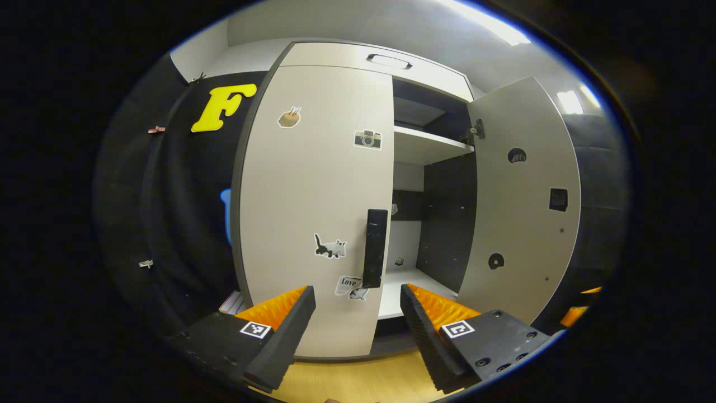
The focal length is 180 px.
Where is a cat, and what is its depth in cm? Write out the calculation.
Pixel: (334, 248)
Edges: (316, 244), (345, 252)
Apparent size = √((345 − 316)² + (252 − 244)²) = 30 px
Actual size ≈ 5.0 cm
Distance from the camera = focal length × actual size ÷ apparent size = 180 × 5.0 ÷ 30 = 30.0 cm
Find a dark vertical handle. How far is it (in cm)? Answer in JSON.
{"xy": [376, 230], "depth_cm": 26.0}
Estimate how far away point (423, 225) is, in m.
0.640
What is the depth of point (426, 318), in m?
0.083
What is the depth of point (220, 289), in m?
0.566
